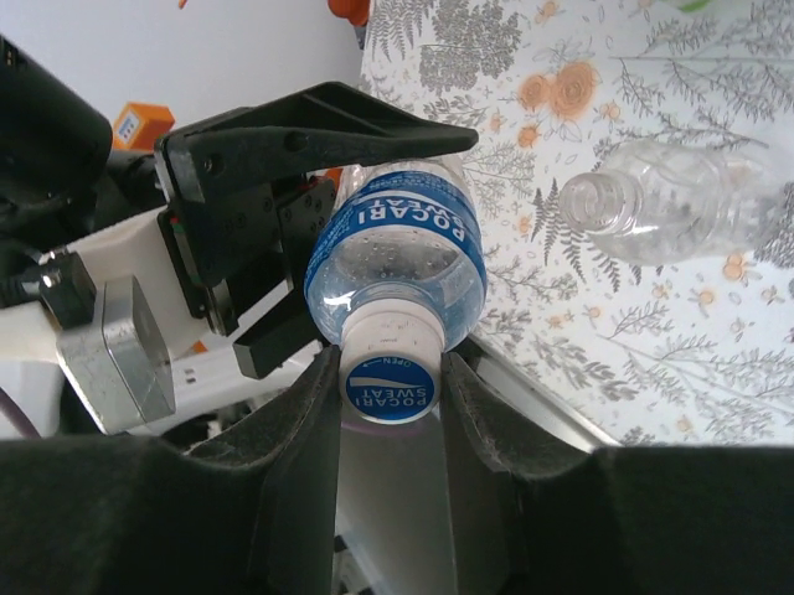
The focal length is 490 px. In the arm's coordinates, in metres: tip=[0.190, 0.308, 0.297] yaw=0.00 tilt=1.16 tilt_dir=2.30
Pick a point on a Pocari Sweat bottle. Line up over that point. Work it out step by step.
Pocari Sweat bottle: pixel (395, 275)
Spot straight below the gripper: (772, 299)
Error right in the image ≈ -0.007 m
Error up in the image ≈ 0.025 m
Image right, in the arm's axes = (cos(yaw), sin(yaw)) = (cos(0.00), sin(0.00)) = (1.000, 0.000)
Image up, in the arm's axes = (-sin(yaw), cos(yaw)) = (0.000, 1.000)
Move = error right × image right + error up × image up = -0.007 × (1.000, 0.000) + 0.025 × (0.000, 1.000) = (-0.007, 0.025) m
Target = tip + move = (0.190, 0.308) + (-0.007, 0.025) = (0.183, 0.333) m
Length of the move = √((-0.007)² + 0.025²) = 0.026 m
Lined up to begin with (within 0.02 m)? 0.026 ≥ 0.02, so no
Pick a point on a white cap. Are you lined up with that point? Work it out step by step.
White cap: pixel (392, 337)
Spot straight below the gripper: (772, 299)
Error right in the image ≈ 0.014 m (measured in the arm's xy plane; from this camera angle, the point appears left of the landing spot)
Error up in the image ≈ 0.010 m (measured in the arm's xy plane; from this camera angle, the point appears below the landing spot)
Image right, in the arm's axes = (cos(yaw), sin(yaw)) = (cos(0.00), sin(0.00)) = (1.000, 0.000)
Image up, in the arm's axes = (-sin(yaw), cos(yaw)) = (0.000, 1.000)
Move = error right × image right + error up × image up = 0.014 × (1.000, 0.000) + 0.010 × (0.000, 1.000) = (0.014, 0.010) m
Target = tip + move = (0.190, 0.308) + (0.014, 0.010) = (0.204, 0.318) m
Length of the move = √(0.014² + 0.010²) = 0.017 m
Lined up (within 0.02 m)? 0.017 < 0.02, so yes
